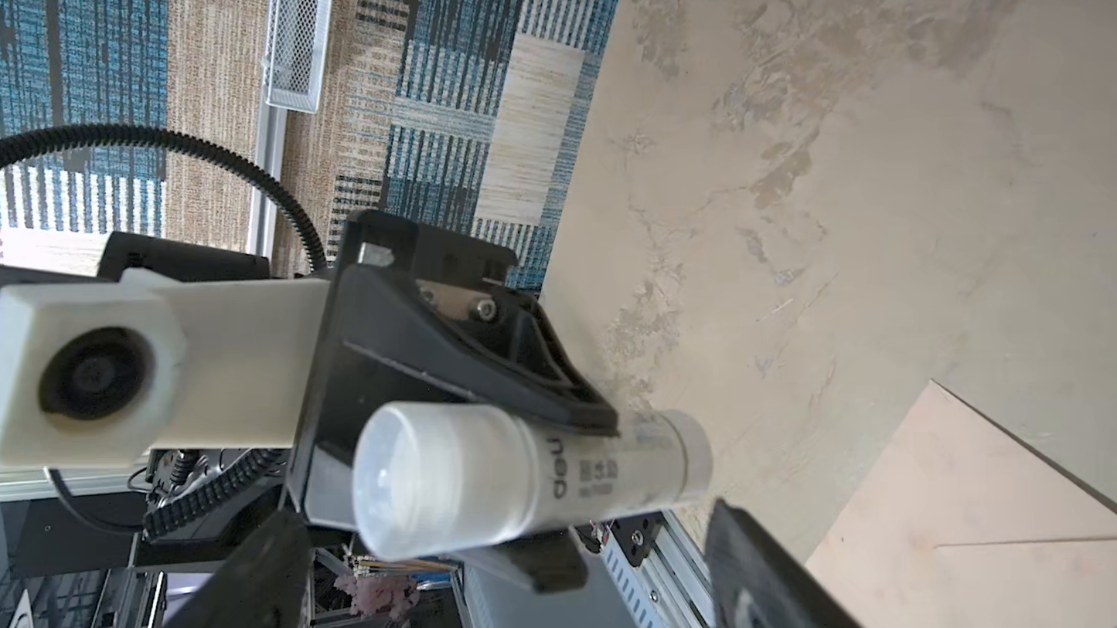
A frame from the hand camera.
Input: What is the Euclidean distance between the envelope near x=973, y=556 and the small translucent white cap near x=442, y=466? Round it.
Output: Approximately 0.36 meters.
Input: The envelope near x=973, y=556 and the small translucent white cap near x=442, y=466: which one is nearer to the camera?
Output: The closer one is the small translucent white cap.
Input: Length of the small translucent white cap near x=442, y=466? Round it.
Output: Roughly 0.03 meters.
